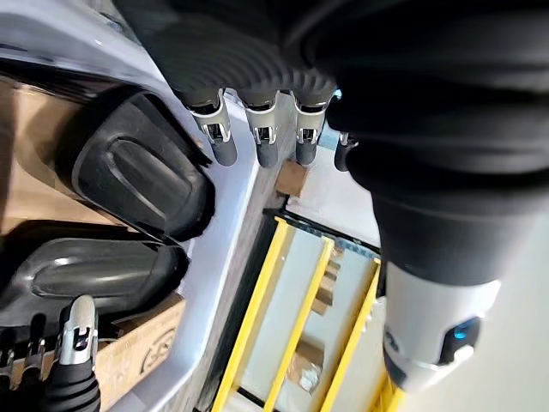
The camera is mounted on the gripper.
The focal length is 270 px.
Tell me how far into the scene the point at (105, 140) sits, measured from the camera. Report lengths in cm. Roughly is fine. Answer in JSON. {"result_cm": 31}
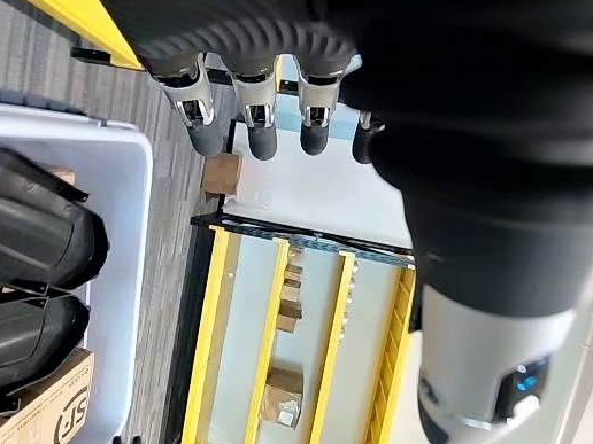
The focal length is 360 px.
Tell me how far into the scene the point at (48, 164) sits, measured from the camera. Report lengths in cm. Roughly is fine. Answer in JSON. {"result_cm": 43}
